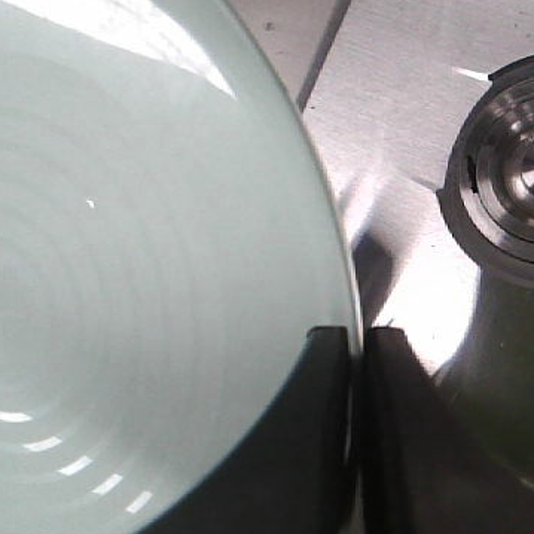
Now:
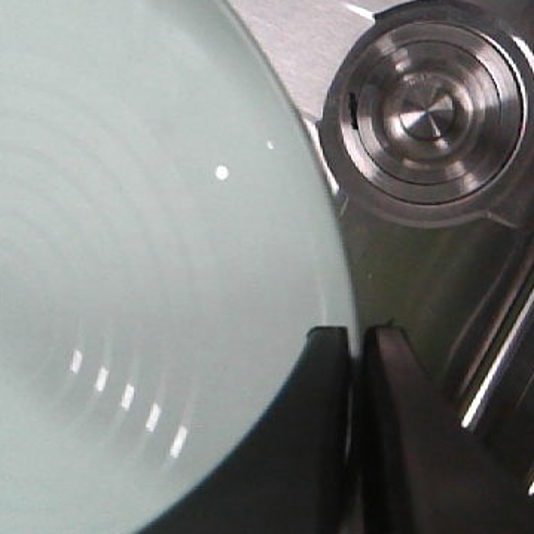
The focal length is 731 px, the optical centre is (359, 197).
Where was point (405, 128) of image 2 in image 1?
[528, 187]
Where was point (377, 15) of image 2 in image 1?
[491, 76]
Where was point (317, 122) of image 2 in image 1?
[437, 190]
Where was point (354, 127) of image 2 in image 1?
[474, 190]
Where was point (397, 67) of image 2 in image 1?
[515, 126]
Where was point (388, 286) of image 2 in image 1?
[524, 355]
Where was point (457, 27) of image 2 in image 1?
out of view
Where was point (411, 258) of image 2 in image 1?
out of view
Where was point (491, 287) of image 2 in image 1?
out of view
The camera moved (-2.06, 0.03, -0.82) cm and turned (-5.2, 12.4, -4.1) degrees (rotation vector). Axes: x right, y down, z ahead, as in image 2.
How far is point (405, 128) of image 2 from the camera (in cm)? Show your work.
Same point in image 1: (528, 187)
Lens distortion: small
With the camera's turn undone = (528, 187) rotated by (5.2, -12.4, 4.1) degrees = (370, 128)
Parallax in x = 370 − 405 = -35 px
Pixels from centre = 370 − 359 = 11 px
Depth = (focal length × move right − pixels from centre × move ahead) / parallax = (731 × (-2.06) − 11 × (-0.82)) / (-35) = (-1505.86 − (-9.02)) / (-35) = -1496.84 / (-35) = 42.8 cm
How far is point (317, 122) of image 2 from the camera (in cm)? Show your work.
Same point in image 1: (437, 190)
Lens distortion: small
With the camera's turn undone = (437, 190) rotated by (5.2, -12.4, 4.1) degrees = (281, 123)
Parallax in x = 281 − 317 = -36 px
Pixels from centre = 281 − 359 = -78 px
Depth = (focal length × move right − pixels from centre × move ahead) / parallax = (731 × (-2.06) − (-78) × (-0.82)) / (-36) = (-1505.86 − 63.96) / (-36) = -1569.82 / (-36) = 43.6 cm
